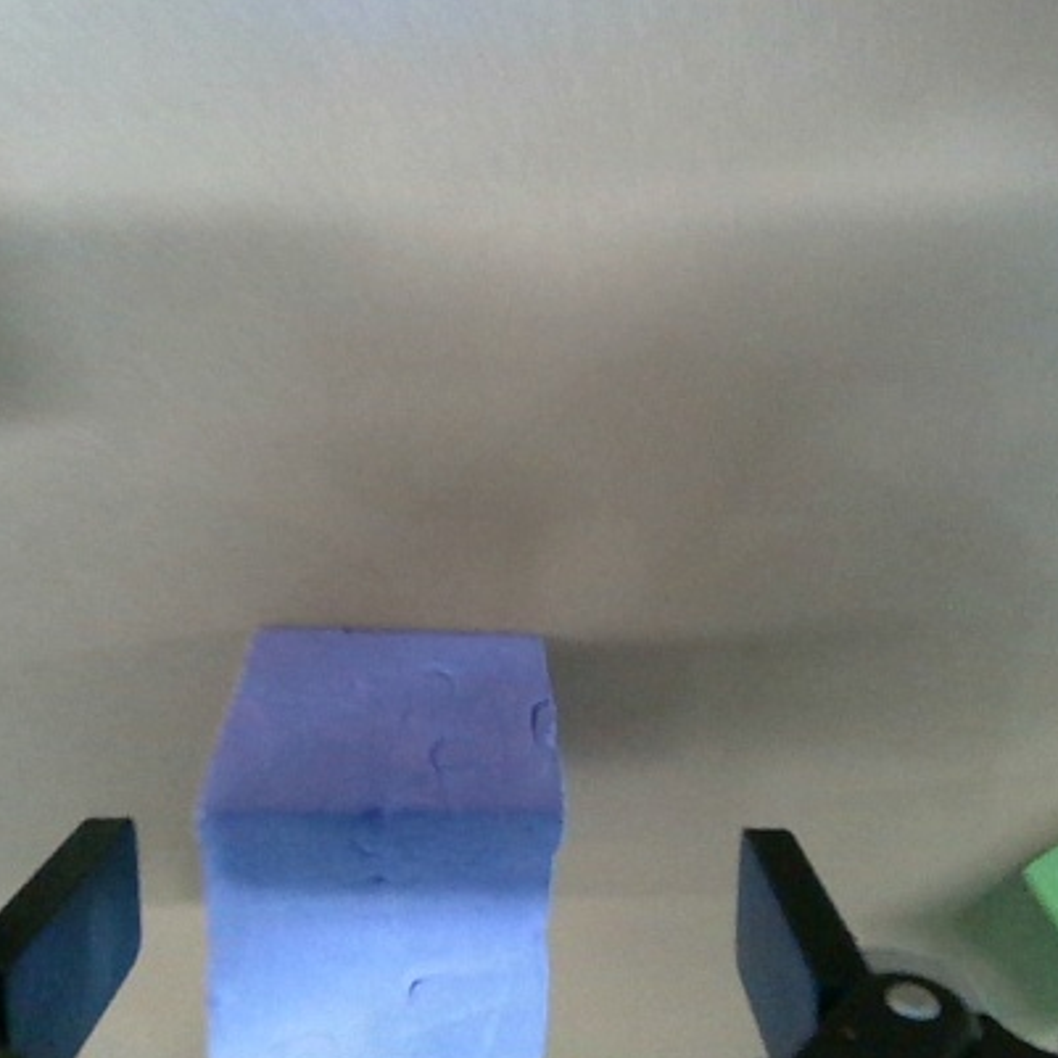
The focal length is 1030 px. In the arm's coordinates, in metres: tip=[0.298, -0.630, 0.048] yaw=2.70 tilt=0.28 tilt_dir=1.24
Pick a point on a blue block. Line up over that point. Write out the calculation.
Blue block: pixel (381, 792)
Going straight down, the gripper lands at: (440, 880)
Error right in the picture: about -0.008 m
Error up in the picture: about 0.017 m
Picture right, in the arm's axes = (cos(yaw), sin(yaw)) = (cos(2.70), sin(2.70)) = (-0.904, 0.427)
Picture up, in the arm's axes = (-sin(yaw), cos(yaw)) = (-0.427, -0.904)
Move = error right * picture right + error up * picture up = -0.008 * (-0.904, 0.427) + 0.017 * (-0.427, -0.904) = (0.000, -0.019) m
Goal = tip + move = (0.298, -0.630) + (0.000, -0.019) = (0.298, -0.649) m
Length of the move = sqrt(0.000^2 + (-0.019)^2) = 0.019 m
Lined up before moving (within 0.02 m)? 0.019 < 0.02, so yes
